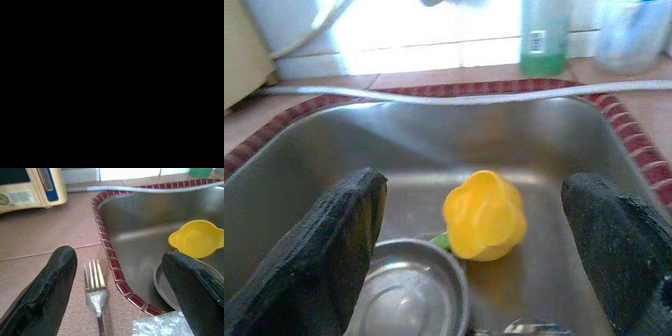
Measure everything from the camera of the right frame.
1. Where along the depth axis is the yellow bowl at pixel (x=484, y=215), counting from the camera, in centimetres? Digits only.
32.2
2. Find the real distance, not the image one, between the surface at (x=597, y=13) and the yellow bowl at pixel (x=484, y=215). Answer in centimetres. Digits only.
30.8
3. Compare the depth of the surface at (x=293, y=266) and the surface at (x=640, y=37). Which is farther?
surface at (x=640, y=37)
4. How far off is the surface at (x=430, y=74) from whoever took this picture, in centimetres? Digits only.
42.8
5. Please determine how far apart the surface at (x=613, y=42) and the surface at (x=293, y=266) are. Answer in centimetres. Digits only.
39.6
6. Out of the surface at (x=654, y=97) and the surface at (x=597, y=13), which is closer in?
surface at (x=654, y=97)
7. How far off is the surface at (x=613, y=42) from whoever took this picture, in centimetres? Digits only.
33.3
